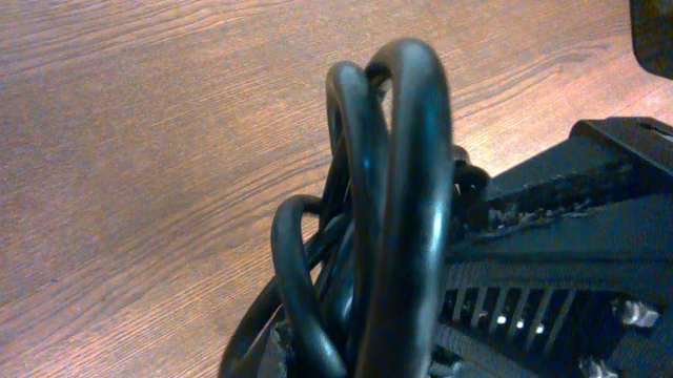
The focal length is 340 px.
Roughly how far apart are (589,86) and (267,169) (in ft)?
1.282

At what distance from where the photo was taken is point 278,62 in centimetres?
29.0

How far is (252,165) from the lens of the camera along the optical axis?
0.871 ft

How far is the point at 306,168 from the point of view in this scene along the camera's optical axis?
27.8 cm

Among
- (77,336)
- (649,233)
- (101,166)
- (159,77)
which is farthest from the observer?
(159,77)

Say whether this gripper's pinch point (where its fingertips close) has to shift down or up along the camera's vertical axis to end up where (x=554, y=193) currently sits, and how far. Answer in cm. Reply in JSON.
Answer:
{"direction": "up", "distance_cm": 3.3}

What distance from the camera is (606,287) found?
0.072 meters

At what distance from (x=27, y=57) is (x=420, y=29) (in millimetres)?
325

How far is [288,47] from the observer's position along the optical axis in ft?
0.970

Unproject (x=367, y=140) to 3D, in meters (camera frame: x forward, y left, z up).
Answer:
(0.071, -0.006, 0.010)

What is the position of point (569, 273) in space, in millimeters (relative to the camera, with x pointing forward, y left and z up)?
(75, -51, -19)

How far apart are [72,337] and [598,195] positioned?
0.280 meters

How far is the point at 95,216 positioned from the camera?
0.746 ft

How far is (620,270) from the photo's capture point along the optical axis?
0.070 metres

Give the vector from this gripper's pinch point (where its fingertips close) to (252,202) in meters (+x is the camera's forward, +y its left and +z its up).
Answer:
(0.164, 0.063, 0.024)

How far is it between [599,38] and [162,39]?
49.9 centimetres

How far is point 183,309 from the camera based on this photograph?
0.759 ft

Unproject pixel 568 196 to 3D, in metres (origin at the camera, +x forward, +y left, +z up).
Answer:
(0.094, -0.064, -0.002)

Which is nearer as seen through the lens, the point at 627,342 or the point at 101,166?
the point at 627,342

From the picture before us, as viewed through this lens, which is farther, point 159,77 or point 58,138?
point 159,77

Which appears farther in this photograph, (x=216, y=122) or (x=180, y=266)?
(x=216, y=122)

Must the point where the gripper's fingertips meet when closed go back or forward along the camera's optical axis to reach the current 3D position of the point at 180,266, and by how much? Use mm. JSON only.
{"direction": "forward", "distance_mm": 141}

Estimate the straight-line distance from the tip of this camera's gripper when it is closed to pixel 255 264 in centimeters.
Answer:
16.8

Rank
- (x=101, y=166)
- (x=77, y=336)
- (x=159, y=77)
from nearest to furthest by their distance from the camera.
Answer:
(x=77, y=336)
(x=101, y=166)
(x=159, y=77)

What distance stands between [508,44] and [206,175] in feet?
1.133

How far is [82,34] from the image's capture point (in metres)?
0.249
